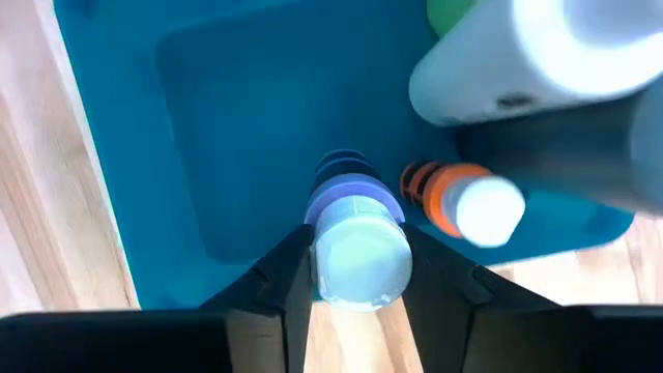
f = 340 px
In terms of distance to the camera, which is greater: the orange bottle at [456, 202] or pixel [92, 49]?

Pixel [92, 49].

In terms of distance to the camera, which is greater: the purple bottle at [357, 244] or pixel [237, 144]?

Pixel [237, 144].

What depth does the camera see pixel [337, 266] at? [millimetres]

88 mm.

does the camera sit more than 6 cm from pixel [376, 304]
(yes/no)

Yes.

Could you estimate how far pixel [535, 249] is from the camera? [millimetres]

170 mm.

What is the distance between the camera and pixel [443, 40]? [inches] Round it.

6 in.

